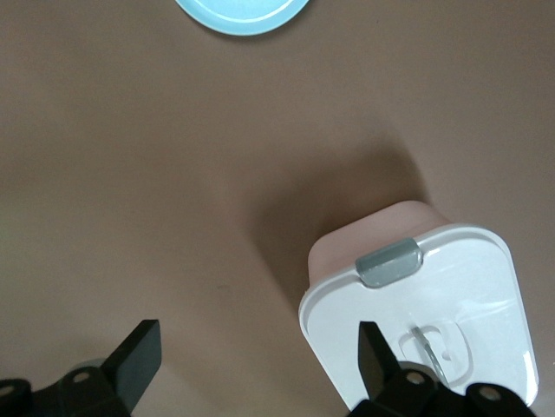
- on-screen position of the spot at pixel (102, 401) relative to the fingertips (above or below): Below.
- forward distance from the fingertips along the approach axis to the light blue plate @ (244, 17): 23.1 centimeters.
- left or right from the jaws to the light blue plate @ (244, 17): Left.
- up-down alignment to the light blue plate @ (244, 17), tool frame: 25.9 centimeters up.
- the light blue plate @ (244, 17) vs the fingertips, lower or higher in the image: Higher.
